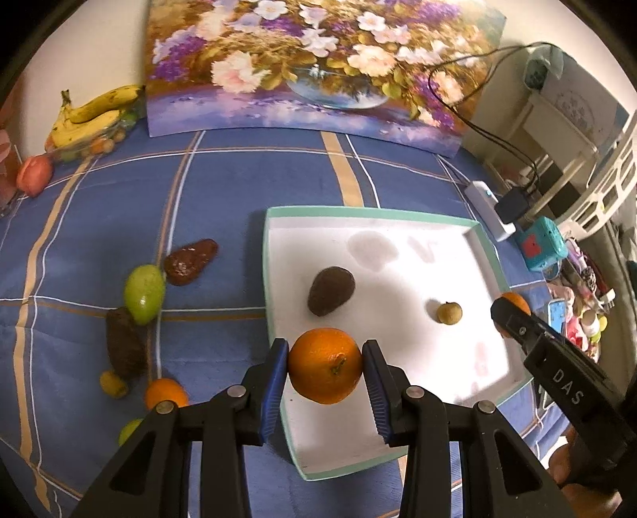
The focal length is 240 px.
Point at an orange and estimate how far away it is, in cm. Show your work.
Pixel: (323, 360)
Edges: (292, 348), (358, 381)
Apparent size = sqrt((358 - 292)**2 + (381 - 348)**2) = 74 px
Real size ~ 3.4 cm
Distance = focal length * real size / apparent size = 240 * 3.4 / 74 = 11.0 cm
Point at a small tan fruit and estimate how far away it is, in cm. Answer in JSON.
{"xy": [450, 312], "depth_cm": 22.2}
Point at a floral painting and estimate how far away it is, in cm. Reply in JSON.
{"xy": [303, 71], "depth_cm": 26.4}
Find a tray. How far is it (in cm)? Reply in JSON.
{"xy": [410, 263], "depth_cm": 26.4}
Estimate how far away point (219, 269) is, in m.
0.213
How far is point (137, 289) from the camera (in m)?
0.155
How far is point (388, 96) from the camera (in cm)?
31.3
